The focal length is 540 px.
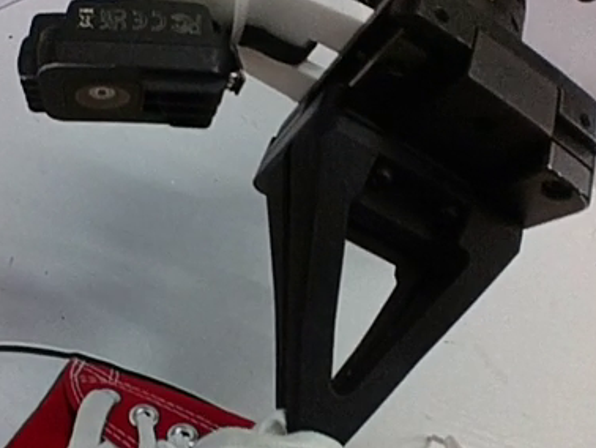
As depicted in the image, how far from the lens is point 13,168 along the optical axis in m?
0.32

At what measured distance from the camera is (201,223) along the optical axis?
0.996 feet

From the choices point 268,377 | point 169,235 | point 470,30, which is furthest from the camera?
point 169,235

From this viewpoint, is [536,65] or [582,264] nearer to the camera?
[536,65]

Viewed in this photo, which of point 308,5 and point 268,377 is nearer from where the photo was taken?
point 308,5

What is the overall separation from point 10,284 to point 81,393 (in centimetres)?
11.3

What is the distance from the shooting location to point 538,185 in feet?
0.40

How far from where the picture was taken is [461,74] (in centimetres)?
11.1

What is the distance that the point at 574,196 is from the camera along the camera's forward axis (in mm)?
119

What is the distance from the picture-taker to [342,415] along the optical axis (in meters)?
0.13

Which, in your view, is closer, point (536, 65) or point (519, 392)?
point (536, 65)

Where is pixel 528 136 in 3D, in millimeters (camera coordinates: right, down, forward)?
(54, -21, 117)

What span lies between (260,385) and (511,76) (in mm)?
171

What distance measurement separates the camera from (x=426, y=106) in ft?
0.40

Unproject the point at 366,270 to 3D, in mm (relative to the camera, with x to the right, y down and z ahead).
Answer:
(38, 25, 297)

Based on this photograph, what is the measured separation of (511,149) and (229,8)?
7.9 cm

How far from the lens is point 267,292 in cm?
27.3

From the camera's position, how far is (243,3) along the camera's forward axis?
132 mm

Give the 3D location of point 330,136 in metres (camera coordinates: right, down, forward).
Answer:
(0.008, -0.020, 0.124)

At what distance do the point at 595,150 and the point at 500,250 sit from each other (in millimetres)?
37

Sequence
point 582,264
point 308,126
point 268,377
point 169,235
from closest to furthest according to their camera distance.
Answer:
point 308,126, point 268,377, point 169,235, point 582,264

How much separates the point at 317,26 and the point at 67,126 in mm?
281

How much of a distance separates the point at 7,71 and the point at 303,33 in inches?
15.23
